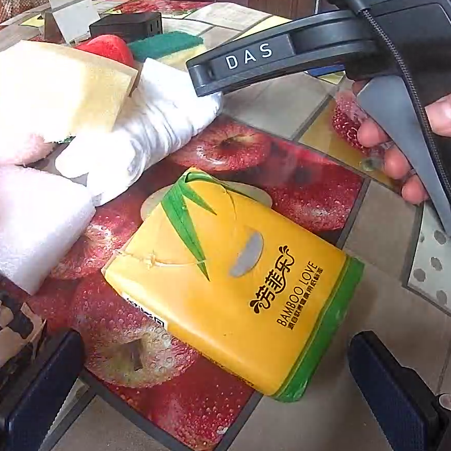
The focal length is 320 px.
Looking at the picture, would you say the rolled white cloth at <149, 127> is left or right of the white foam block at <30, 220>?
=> Right
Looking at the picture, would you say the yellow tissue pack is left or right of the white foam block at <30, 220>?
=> Right
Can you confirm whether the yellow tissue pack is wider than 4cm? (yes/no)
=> Yes
